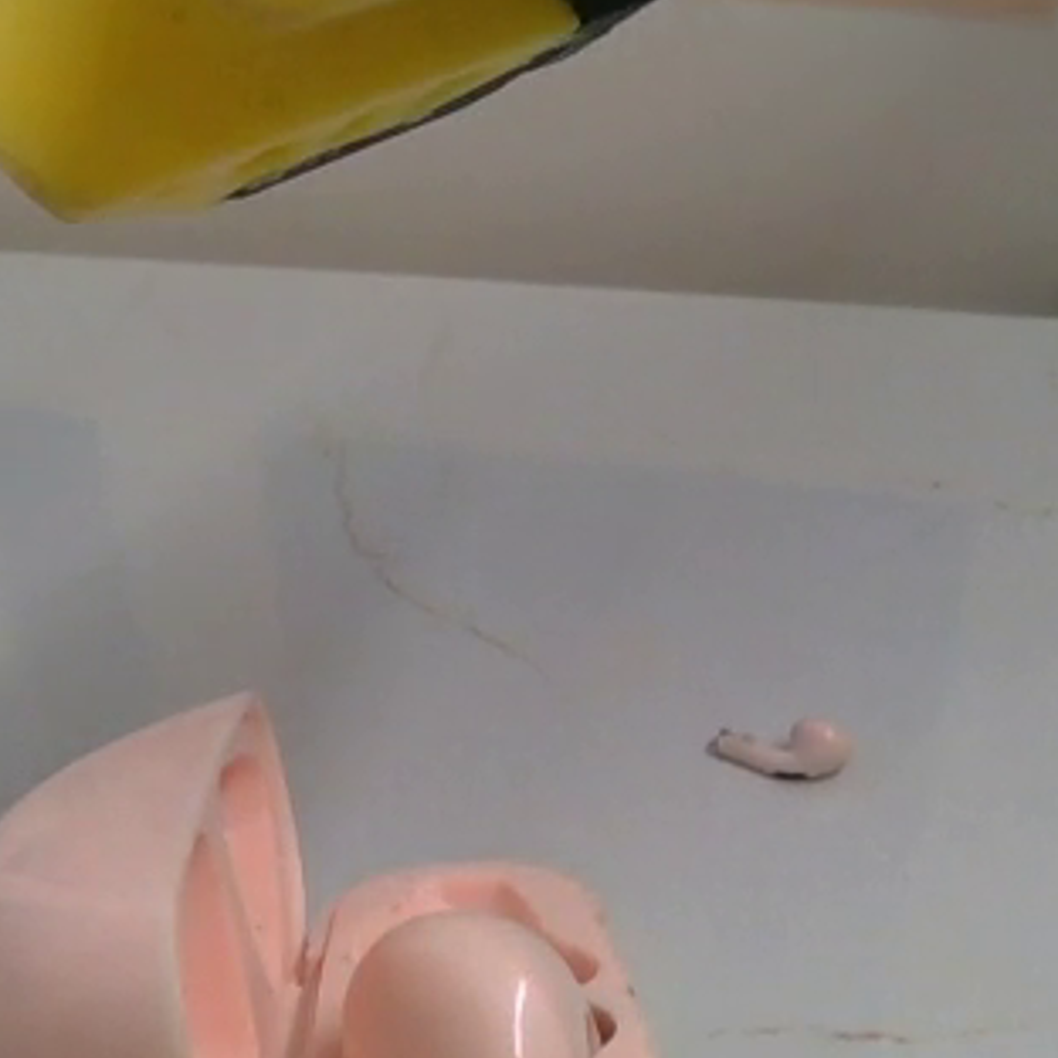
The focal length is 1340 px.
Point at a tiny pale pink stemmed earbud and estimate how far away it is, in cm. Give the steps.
Pixel: (466, 1015)
Edges: (344, 1056), (591, 1056)
Size in pixels = 591 - 344 = 247 px
Actual size: about 1.4 cm
Depth = focal length * actual size / size in pixels = 1340 * 1.4 / 247 = 7.6 cm
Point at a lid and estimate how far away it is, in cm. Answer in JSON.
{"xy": [127, 913], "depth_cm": 6.5}
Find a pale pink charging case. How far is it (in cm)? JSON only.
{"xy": [144, 1005], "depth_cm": 6.3}
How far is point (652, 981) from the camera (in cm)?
27.3
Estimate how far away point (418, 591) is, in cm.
40.6
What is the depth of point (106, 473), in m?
0.484
